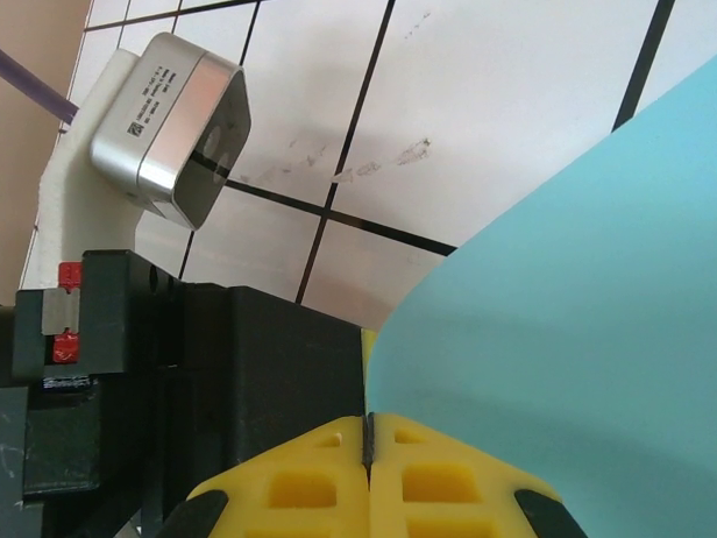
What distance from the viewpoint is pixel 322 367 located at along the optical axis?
0.373ft

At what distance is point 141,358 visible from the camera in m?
0.094

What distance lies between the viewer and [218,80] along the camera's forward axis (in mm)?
122

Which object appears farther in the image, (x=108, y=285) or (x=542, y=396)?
(x=542, y=396)

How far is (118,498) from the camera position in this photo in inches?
3.89

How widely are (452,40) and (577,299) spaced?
10.2 cm

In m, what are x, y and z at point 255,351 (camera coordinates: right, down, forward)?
(-0.025, 0.020, 0.111)

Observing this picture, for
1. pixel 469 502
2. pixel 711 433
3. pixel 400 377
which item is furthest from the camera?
pixel 400 377

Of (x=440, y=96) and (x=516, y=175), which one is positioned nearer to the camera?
(x=516, y=175)

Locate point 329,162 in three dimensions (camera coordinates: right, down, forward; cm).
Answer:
(-1.2, -4.5, 19.4)

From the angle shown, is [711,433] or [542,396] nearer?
[711,433]

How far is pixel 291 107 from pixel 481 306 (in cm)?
13.6

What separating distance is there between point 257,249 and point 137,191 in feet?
0.319

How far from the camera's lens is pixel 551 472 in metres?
0.117

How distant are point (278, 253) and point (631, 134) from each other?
0.142m

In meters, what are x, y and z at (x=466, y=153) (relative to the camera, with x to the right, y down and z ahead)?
(0.036, -0.038, 0.152)

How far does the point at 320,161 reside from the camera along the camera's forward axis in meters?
0.198

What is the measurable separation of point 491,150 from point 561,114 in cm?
2.2

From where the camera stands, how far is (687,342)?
102 millimetres

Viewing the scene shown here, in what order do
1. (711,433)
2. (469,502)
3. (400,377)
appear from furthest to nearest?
1. (400,377)
2. (711,433)
3. (469,502)

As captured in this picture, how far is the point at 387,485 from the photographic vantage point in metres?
0.064

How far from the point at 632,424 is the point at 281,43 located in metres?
0.219

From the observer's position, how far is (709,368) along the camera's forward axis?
3.90 inches
